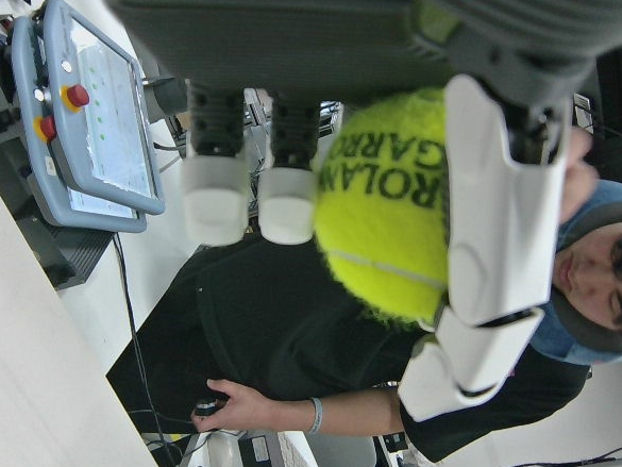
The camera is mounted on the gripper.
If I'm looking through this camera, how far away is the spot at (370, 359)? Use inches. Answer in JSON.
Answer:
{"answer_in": 35.8}
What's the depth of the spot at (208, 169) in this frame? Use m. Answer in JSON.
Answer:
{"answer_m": 0.129}
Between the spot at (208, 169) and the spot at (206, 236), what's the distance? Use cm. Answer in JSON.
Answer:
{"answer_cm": 1.9}
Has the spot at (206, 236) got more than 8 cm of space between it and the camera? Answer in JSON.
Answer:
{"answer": true}
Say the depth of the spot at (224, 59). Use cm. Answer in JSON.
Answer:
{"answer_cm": 9.5}
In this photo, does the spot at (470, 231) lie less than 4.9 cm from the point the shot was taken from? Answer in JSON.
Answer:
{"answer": false}
